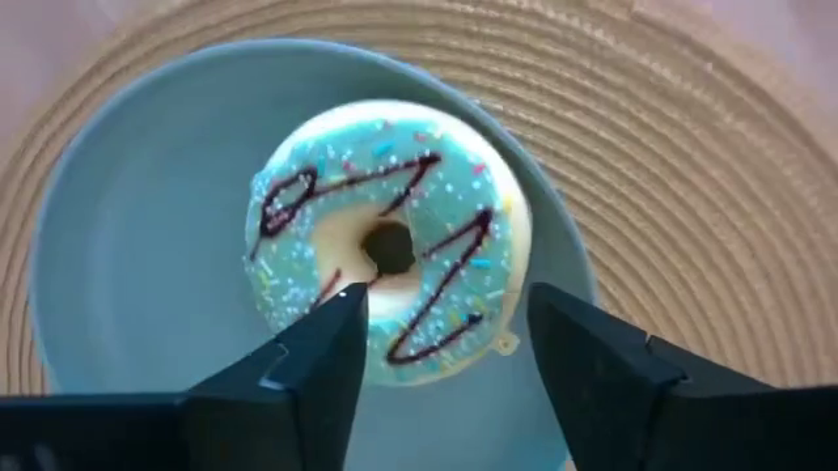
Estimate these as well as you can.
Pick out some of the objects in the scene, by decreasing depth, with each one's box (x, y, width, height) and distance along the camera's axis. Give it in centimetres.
1. light blue plate: [30, 39, 564, 432]; 15.1 cm
2. round woven placemat: [0, 0, 838, 392]; 12.7 cm
3. blue frosted donut: [245, 101, 287, 284]; 10.8 cm

